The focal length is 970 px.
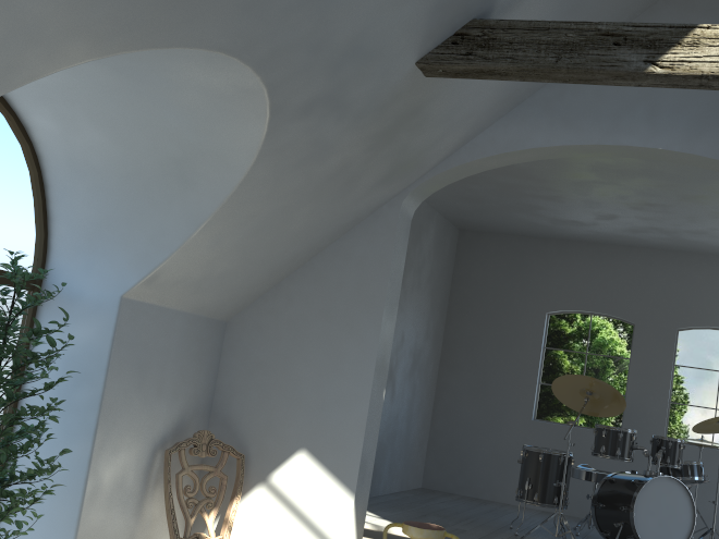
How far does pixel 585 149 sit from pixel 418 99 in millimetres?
1242

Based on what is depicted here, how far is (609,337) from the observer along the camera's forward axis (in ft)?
34.2

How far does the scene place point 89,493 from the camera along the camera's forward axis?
16.2ft

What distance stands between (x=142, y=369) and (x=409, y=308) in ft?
15.3

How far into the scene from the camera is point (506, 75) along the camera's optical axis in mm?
4545

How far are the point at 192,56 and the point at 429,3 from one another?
1.09 metres

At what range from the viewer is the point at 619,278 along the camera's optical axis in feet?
34.1

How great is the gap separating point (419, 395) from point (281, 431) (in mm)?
4605

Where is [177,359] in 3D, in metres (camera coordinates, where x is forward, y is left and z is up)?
(5.59, 1.05, -0.52)

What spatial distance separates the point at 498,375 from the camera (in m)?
10.7

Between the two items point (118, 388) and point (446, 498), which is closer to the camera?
point (118, 388)

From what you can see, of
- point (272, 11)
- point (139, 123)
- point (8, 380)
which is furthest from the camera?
point (139, 123)

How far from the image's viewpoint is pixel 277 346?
596 centimetres

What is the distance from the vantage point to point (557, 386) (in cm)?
797

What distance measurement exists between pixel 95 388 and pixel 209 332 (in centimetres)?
105

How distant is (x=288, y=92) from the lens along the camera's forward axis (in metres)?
4.20

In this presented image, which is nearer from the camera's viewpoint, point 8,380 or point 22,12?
point 22,12

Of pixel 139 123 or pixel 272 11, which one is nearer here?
pixel 272 11

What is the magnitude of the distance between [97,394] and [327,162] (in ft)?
5.46

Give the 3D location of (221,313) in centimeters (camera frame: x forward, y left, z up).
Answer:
(593, 84, -27)

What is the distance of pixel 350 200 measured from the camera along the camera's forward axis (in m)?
5.54

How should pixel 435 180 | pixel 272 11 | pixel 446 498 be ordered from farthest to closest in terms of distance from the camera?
pixel 446 498 > pixel 435 180 > pixel 272 11

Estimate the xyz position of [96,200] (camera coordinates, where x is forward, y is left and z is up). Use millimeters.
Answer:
(5020, 1354, 354)
